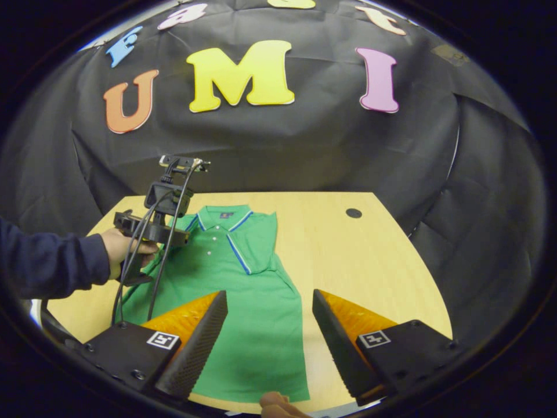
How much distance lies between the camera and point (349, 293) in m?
0.33

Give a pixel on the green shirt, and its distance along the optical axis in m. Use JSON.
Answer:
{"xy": [243, 325], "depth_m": 0.267}

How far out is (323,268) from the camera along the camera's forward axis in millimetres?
392

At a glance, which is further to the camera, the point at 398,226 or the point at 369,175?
the point at 369,175

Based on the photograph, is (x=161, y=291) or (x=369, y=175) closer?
(x=161, y=291)

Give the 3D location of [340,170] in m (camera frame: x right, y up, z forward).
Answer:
(0.231, 0.159, 0.650)

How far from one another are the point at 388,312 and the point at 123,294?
583 millimetres

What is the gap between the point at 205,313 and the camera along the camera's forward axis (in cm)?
10.1

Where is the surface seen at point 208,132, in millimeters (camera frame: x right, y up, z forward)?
(-237, 300, 559)

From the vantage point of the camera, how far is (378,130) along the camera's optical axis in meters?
0.54

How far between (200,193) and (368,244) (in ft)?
2.08

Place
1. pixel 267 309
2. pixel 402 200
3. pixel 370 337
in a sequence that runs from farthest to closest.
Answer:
1. pixel 402 200
2. pixel 267 309
3. pixel 370 337

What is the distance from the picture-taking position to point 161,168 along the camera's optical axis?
622mm

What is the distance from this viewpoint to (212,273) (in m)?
0.37

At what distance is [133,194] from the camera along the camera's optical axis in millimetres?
685

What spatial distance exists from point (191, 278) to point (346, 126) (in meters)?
0.67

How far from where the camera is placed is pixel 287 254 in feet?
1.42

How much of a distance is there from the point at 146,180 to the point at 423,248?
1381mm

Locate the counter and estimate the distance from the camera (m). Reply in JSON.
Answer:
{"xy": [360, 262], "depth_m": 0.402}
